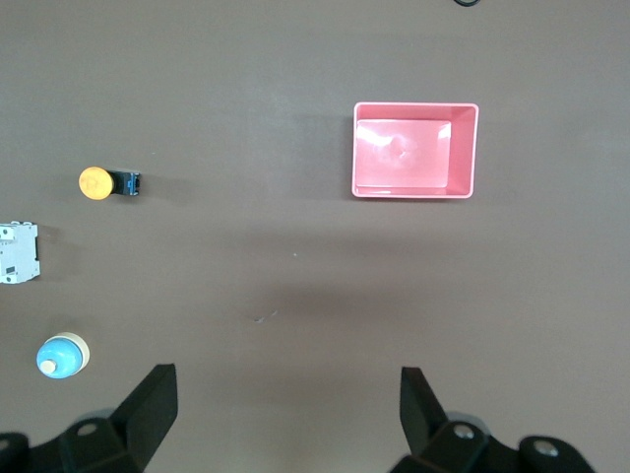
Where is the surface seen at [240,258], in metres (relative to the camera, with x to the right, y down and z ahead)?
(-0.109, 0.029, 0.540)

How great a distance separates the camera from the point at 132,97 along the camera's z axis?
0.51m

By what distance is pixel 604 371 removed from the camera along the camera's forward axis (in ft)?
1.85

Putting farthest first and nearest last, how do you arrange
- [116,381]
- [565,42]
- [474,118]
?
[116,381], [565,42], [474,118]

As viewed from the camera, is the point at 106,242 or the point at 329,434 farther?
the point at 329,434

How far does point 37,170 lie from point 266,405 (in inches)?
18.41

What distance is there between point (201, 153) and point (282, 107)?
0.411 feet

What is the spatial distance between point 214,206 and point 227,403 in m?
0.30

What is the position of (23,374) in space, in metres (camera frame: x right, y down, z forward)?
(-0.446, 0.207, 0.572)

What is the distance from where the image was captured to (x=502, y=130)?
508 millimetres

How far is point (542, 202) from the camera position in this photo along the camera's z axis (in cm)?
52.4

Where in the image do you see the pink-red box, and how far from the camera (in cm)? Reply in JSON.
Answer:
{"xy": [415, 105], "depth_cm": 44.7}

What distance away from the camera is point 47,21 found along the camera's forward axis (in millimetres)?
491

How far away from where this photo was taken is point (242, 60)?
497 mm

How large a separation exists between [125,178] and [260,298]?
240 millimetres

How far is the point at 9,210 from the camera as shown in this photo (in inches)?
20.87

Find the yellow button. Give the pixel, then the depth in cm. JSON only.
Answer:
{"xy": [97, 182], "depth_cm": 44.7}

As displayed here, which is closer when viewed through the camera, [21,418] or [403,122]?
[403,122]

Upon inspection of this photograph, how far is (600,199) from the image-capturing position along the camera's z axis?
52.2 centimetres
